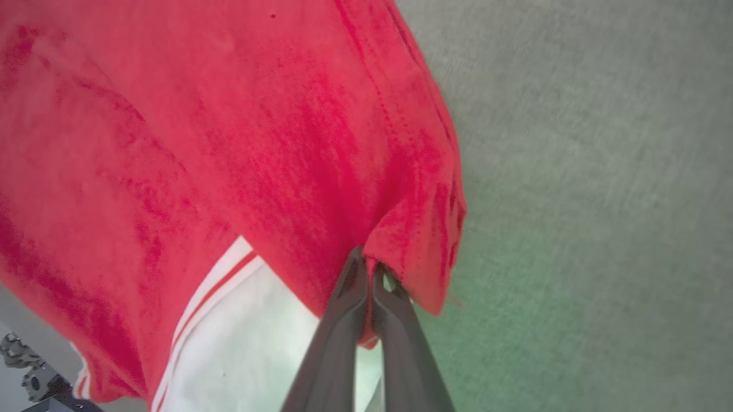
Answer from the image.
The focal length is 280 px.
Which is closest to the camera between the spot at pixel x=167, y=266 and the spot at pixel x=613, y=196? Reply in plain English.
Between the spot at pixel x=167, y=266 and the spot at pixel x=613, y=196, the one closer to the camera is the spot at pixel x=613, y=196.
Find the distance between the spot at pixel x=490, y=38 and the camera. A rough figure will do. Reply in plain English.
The camera is separated from the spot at pixel x=490, y=38 by 0.11 m.
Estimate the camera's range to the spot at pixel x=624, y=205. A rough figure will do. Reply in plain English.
Relative to the camera, the spot at pixel x=624, y=205 sits at a depth of 0.11 m.
